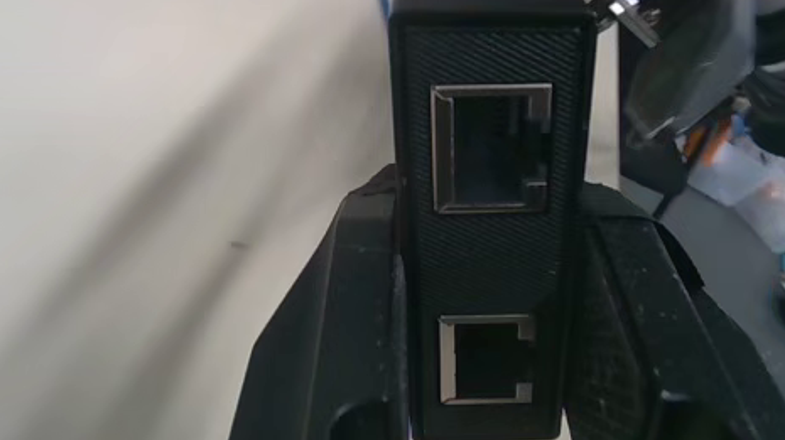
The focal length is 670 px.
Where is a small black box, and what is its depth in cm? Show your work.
Pixel: (493, 36)
Endpoints: (400, 184), (581, 184)
Size in the image = 581 − 400 = 181 px
Physical size ≈ 2.0 cm
Distance from the camera = focal length × physical size / size in the image = 670 × 2.0 / 181 = 7.4 cm
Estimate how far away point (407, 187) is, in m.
0.07
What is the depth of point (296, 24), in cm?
37.7
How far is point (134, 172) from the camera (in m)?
0.24
